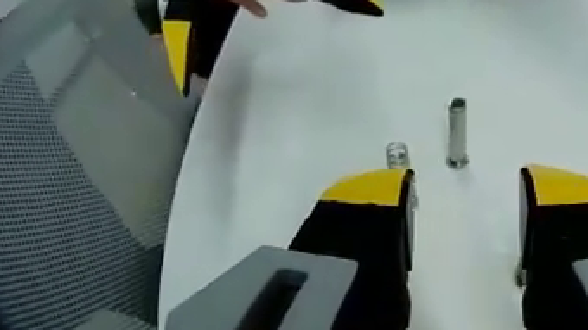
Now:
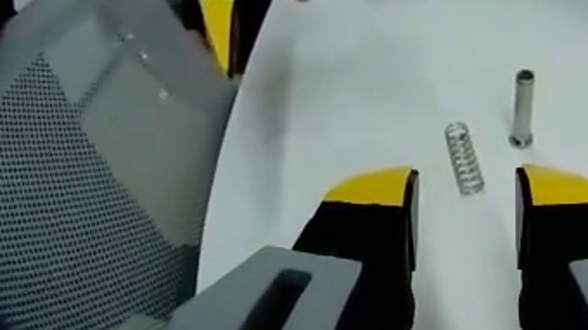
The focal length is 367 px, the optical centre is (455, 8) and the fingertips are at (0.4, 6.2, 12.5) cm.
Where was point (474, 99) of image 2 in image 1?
[419, 119]
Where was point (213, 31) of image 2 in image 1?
[171, 53]
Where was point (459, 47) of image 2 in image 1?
[410, 67]
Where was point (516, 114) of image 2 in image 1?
[451, 138]
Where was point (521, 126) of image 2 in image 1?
[456, 149]
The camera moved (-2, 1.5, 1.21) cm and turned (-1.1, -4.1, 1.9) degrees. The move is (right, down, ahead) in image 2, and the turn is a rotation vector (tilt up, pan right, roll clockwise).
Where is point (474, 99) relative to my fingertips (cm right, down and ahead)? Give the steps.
Same point in image 1: (419, 119)
Lens distortion: small
With the camera's turn undone = (419, 119) rotated by (1.1, 4.1, -1.9) degrees = (449, 112)
Disparity in x = 449 - 474 = -25 px
Pixels from centre = 449 - 455 = -6 px
Depth = (focal length * move right - pixels from centre * move ahead) / disparity = (367 * (-2) - (-6) * 1.21) / (-25) = (-734 - (-7.26)) / (-25) = -726.74 / (-25) = 29.1 cm
Right of the camera: about 1.6 cm
Down from the camera: about 7.4 cm
Offset = (right, down, depth) - fingertips = (1.6, 7.4, 29.1) - (0.4, 6.2, 12.5) = (1.2, 1.2, 16.6) cm
Would the fingertips close on that exact spot? no
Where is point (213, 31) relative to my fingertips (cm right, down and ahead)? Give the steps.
Same point in image 1: (171, 53)
Lens distortion: too large to triangulate
Depth: about 16.2 cm
Right of the camera: about -12.7 cm
Down from the camera: about 1.2 cm
Offset = (right, down, depth) - fingertips = (-12.7, 1.2, 16.2) - (0.4, 6.2, 12.5) = (-13.1, -5.0, 3.7) cm
Would the fingertips close on that exact spot? no
